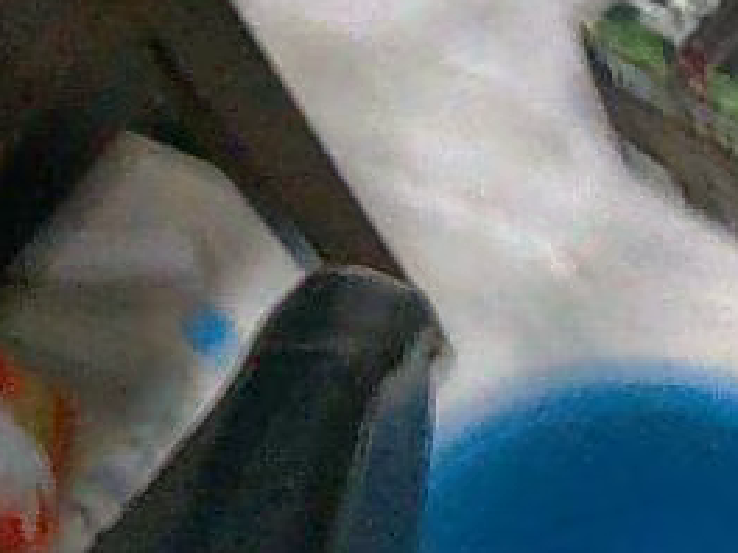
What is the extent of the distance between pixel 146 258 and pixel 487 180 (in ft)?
0.838

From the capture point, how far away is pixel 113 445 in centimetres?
83.8

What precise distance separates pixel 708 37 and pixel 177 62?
0.337 m

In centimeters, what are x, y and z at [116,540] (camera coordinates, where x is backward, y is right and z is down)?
(-7.0, -1.4, 1.5)

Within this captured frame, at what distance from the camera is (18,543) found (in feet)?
2.607

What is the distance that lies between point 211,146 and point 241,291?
33.6cm

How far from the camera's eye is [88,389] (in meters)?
0.864

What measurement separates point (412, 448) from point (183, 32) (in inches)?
14.98

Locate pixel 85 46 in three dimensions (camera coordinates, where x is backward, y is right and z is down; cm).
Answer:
(-40.7, -9.5, -7.8)

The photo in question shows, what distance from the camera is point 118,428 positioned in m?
0.842

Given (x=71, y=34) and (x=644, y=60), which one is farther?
(x=644, y=60)

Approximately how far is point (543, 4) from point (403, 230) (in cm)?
21.1

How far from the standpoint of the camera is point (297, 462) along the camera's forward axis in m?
0.070

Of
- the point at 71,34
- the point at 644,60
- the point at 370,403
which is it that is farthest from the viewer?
the point at 644,60

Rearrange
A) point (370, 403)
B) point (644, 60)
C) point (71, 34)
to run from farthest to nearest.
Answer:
1. point (644, 60)
2. point (71, 34)
3. point (370, 403)

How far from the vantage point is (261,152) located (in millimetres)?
532

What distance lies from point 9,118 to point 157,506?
13.79 inches

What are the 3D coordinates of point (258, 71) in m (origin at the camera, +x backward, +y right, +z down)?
(-0.499, -0.046, -0.088)

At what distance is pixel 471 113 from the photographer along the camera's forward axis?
0.852m

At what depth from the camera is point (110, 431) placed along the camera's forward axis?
2.766ft

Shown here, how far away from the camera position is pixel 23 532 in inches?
31.45

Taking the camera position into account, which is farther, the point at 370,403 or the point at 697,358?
the point at 697,358
